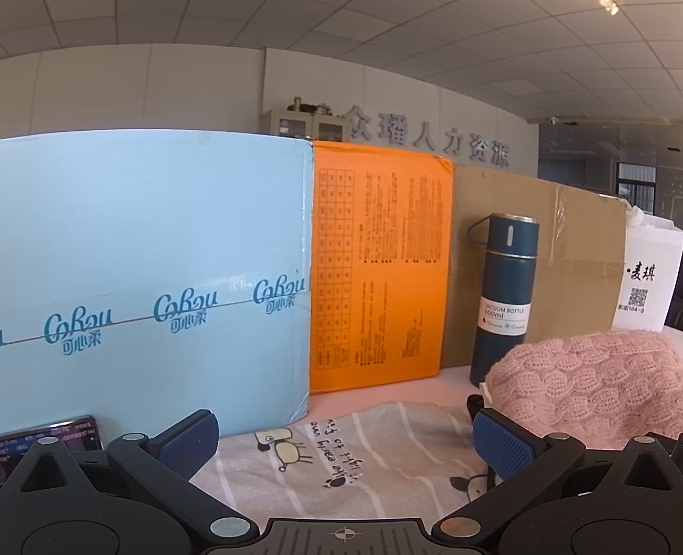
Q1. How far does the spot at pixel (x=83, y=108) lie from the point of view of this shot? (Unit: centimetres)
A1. About 290.6 centimetres.

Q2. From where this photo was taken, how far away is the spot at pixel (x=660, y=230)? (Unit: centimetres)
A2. Roughly 61.6 centimetres from the viewpoint.

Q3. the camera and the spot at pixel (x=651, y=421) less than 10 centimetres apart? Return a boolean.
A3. False

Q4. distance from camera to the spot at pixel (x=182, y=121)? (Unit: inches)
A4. It's about 135.0 inches away.

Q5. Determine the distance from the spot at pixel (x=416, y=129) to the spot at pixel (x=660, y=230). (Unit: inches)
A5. I get 170.6 inches.

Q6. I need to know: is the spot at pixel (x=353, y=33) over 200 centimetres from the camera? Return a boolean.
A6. True

